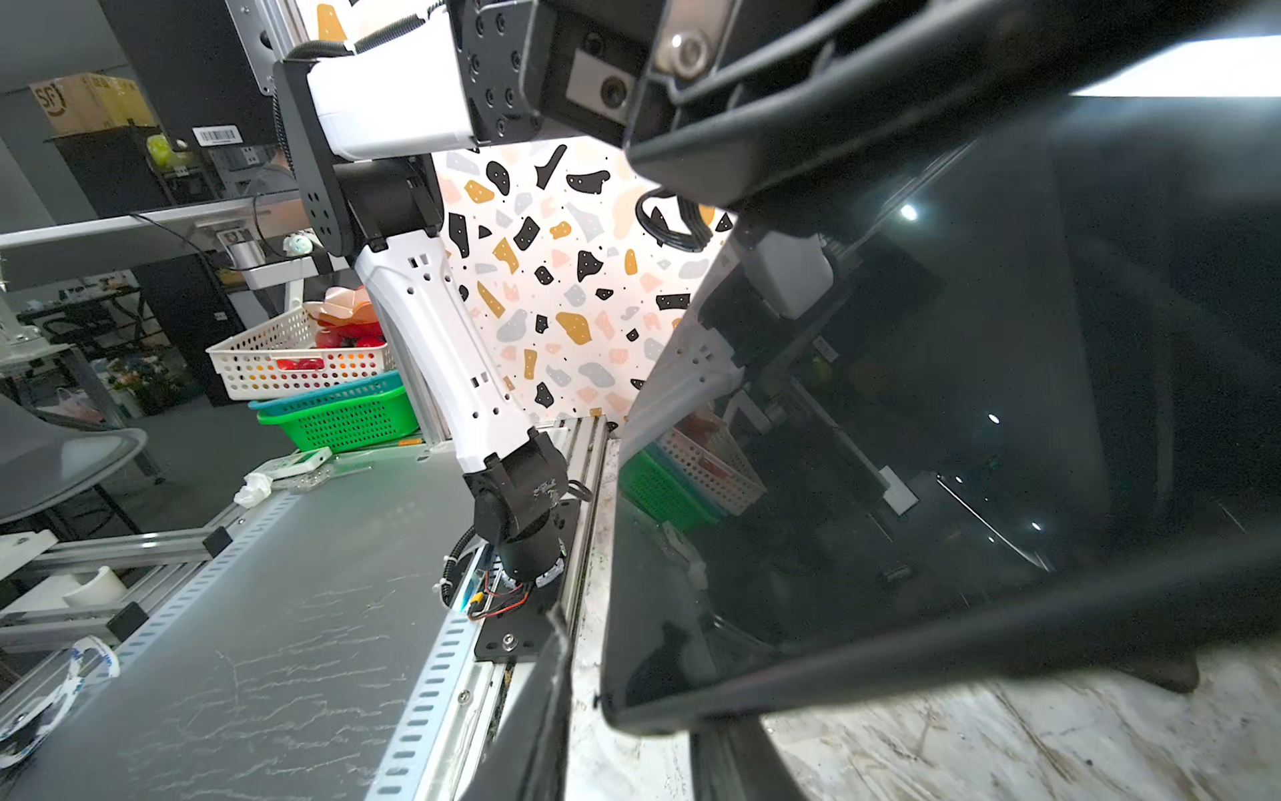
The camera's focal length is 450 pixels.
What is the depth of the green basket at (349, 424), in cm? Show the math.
True span ≈ 20.3 cm
Edges: (288, 434), (412, 408)
Apparent span = sqrt((412 - 288)^2 + (434 - 408)^2) = 127 px
Distance = focal length * true span / apparent span = 450 * 20.3 / 127 = 71.9 cm
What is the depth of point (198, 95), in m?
0.602
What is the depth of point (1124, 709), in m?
0.306
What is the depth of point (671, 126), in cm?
7.6
